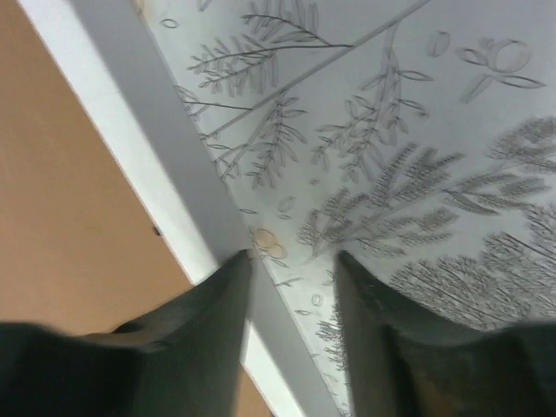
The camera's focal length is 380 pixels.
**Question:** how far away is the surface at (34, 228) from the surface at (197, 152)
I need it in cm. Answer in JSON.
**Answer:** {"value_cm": 12.5}

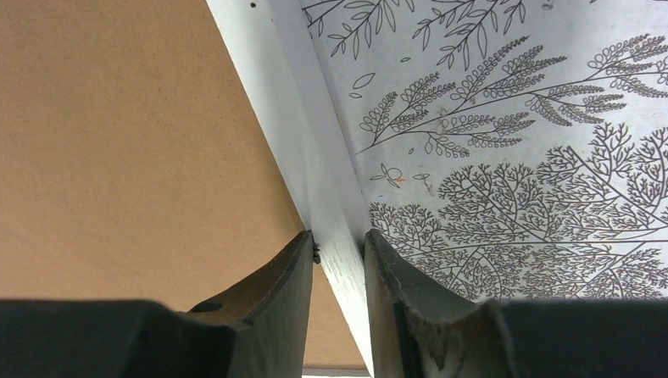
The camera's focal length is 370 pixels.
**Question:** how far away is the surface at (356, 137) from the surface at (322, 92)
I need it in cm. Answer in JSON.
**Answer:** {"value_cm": 2.2}

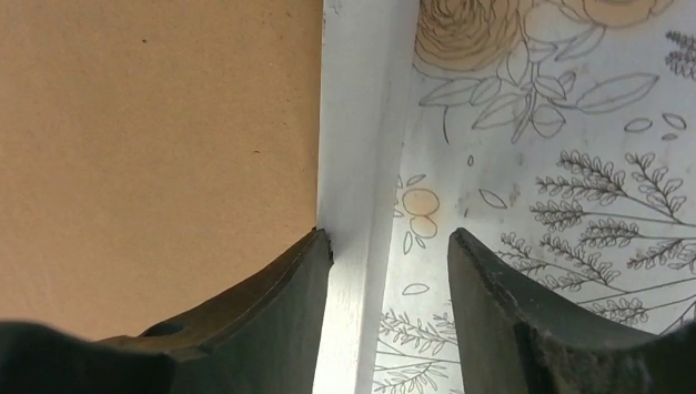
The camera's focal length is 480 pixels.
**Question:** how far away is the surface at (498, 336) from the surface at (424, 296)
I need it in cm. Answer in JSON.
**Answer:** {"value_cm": 10.4}

